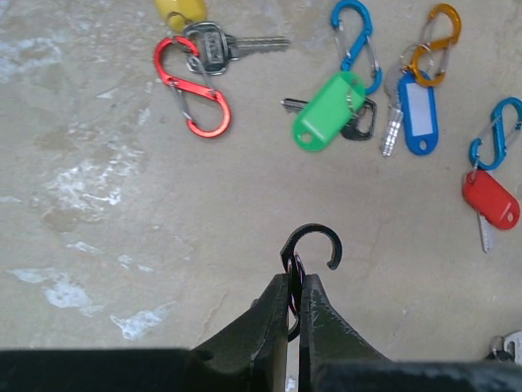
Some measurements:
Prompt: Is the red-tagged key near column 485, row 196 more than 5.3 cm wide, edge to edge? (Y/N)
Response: N

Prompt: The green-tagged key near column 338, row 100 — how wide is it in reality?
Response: 2.1 cm

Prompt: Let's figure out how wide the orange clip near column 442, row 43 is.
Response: 1.8 cm

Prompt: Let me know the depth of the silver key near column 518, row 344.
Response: 25.3 cm

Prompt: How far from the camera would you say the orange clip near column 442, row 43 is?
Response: 22.1 cm

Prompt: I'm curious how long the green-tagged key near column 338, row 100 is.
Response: 4.8 cm

